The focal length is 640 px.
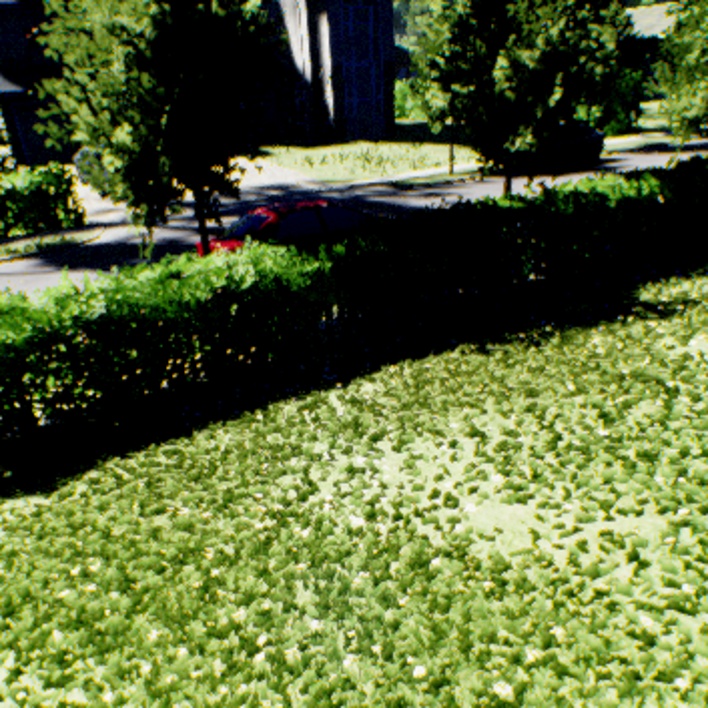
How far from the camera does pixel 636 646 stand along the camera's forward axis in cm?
348

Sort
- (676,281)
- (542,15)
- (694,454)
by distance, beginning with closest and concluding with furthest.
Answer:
(694,454) < (676,281) < (542,15)

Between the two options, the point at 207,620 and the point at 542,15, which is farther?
the point at 542,15

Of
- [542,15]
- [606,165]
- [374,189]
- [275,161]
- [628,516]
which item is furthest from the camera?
[275,161]

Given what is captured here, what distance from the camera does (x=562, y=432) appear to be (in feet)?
21.0

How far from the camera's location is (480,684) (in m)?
3.33

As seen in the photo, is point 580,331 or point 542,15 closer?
point 580,331

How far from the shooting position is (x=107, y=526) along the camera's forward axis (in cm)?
565

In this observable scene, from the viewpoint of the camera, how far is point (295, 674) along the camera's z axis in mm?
3559

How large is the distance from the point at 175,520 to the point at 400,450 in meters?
2.28

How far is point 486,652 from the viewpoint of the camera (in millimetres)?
3542

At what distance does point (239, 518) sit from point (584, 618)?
2882 millimetres

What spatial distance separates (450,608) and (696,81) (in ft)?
57.7

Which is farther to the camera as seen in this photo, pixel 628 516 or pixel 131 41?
pixel 131 41

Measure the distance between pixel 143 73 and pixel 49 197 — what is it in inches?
596

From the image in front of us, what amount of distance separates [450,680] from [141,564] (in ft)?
8.55

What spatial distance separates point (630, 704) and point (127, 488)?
497cm

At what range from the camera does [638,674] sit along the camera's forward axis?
3.26m

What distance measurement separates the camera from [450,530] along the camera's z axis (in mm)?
4897

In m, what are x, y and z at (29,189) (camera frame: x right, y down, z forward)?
(-10.50, -5.12, 21.39)

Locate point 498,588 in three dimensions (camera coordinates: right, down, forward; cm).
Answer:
(96, 158, 413)

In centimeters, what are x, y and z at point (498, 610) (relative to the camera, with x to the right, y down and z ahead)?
(93, 166, 395)

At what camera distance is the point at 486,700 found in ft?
10.8
